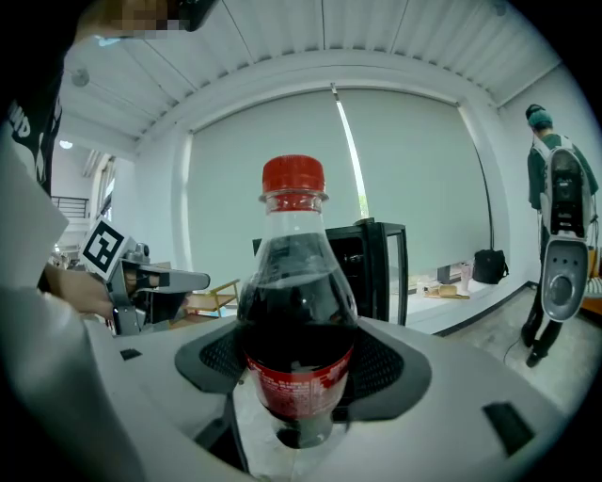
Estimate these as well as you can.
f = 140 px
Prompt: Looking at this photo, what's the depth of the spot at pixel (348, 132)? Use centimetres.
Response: 109.1 centimetres.

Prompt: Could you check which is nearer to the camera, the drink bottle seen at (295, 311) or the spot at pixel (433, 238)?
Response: The drink bottle seen at (295, 311).

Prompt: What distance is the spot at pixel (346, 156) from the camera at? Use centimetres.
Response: 111.1 centimetres.

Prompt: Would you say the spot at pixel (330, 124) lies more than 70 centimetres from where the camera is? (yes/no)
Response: Yes.

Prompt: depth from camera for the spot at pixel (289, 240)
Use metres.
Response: 0.081 metres.

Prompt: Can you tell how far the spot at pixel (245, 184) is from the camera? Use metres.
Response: 1.226 metres.

